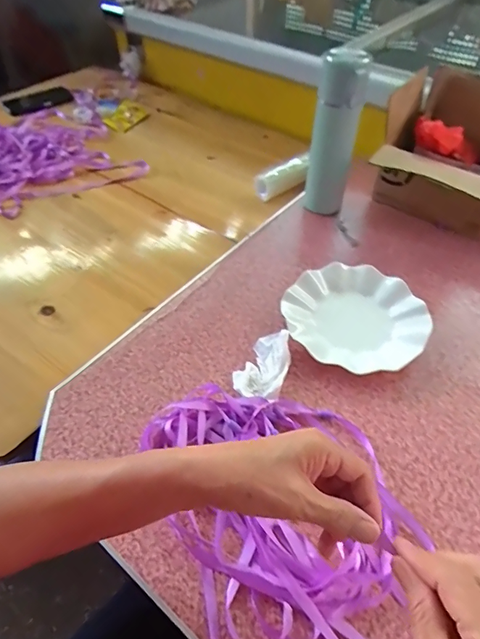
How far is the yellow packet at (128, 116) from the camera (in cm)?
100.9
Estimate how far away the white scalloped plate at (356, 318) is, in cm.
57.0
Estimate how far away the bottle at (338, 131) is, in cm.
66.6
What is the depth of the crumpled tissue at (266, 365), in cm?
52.3
